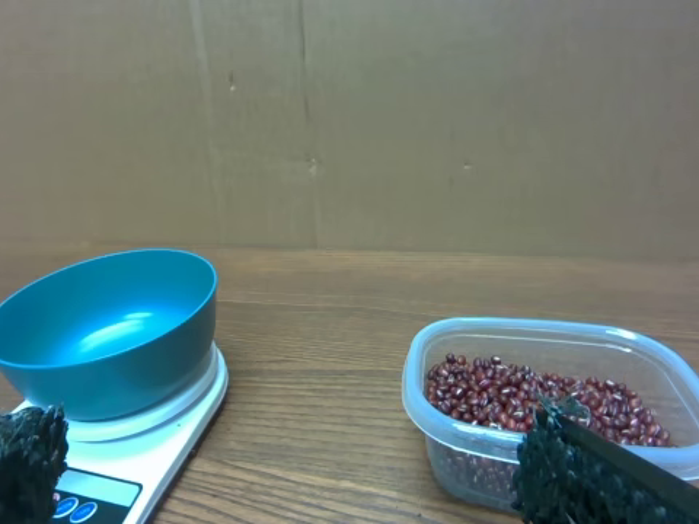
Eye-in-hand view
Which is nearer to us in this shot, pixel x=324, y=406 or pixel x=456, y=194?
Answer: pixel x=324, y=406
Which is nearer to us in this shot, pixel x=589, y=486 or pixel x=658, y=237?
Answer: pixel x=589, y=486
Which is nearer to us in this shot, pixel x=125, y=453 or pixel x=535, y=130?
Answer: pixel x=125, y=453
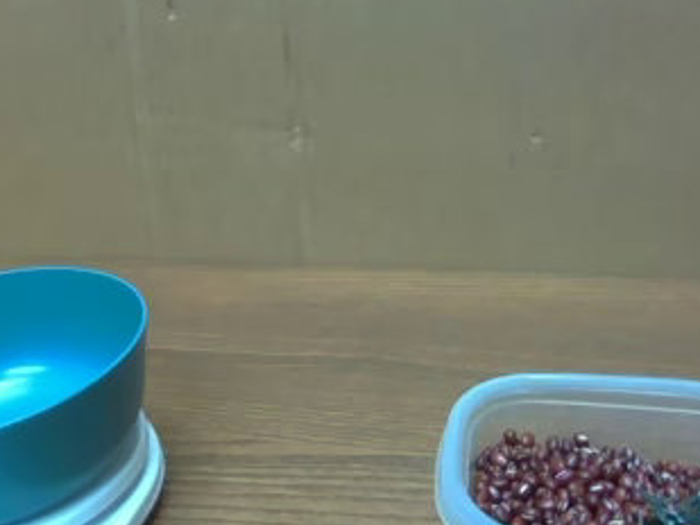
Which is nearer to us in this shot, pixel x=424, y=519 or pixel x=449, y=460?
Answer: pixel x=449, y=460
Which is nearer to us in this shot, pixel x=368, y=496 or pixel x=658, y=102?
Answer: pixel x=368, y=496
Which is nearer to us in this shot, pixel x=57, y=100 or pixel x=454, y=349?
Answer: pixel x=454, y=349
